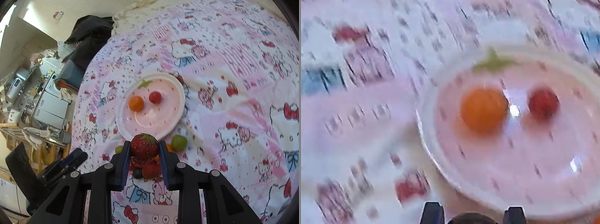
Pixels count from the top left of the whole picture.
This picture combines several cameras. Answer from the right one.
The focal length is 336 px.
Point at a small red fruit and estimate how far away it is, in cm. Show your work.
Position in the image: (544, 104)
Edge pixels: (531, 92), (553, 115)
Size in the image = √((553 - 531)² + (115 - 92)²) = 32 px
Physical size ≈ 3.1 cm
Depth = focal length · physical size / size in the image = 336 · 3.1 / 32 = 32.6 cm
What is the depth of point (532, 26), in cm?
38.5
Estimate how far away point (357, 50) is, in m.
0.331
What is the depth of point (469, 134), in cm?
30.3
